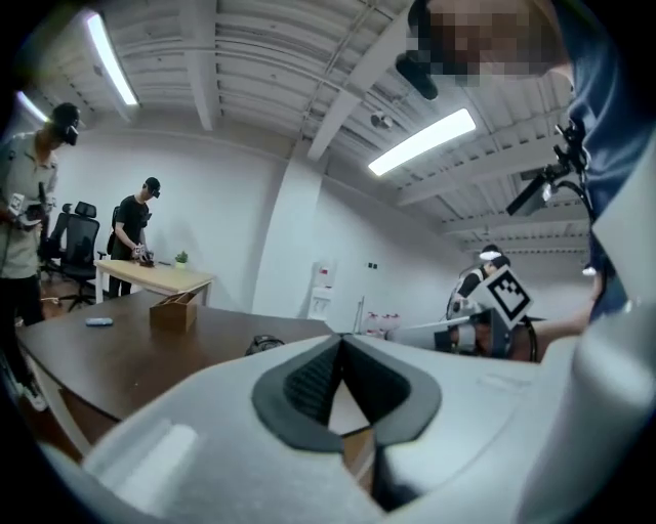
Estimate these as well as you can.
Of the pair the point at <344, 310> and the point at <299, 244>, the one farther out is the point at <344, 310>.
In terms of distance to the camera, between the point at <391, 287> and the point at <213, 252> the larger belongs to the point at <391, 287>.
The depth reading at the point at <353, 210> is 8.0 feet.
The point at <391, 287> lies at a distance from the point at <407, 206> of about 5.5 feet.
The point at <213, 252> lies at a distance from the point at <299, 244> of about 3.6 feet.
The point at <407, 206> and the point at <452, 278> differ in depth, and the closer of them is the point at <407, 206>.
